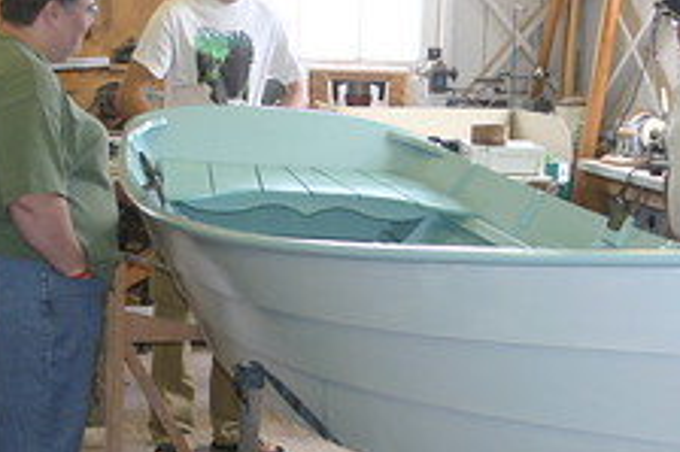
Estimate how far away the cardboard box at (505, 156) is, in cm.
743.4
